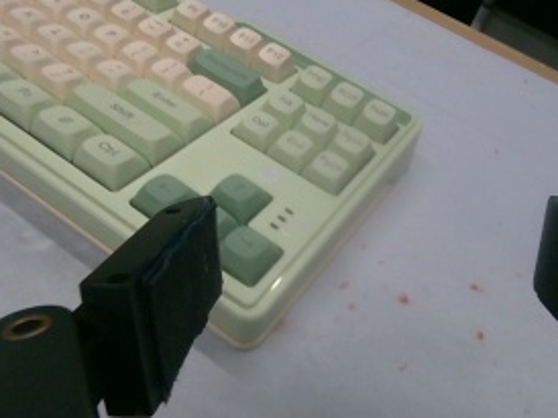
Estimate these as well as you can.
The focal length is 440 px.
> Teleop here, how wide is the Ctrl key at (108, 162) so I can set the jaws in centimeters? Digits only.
2.2
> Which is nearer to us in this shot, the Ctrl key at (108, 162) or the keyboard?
Ctrl key
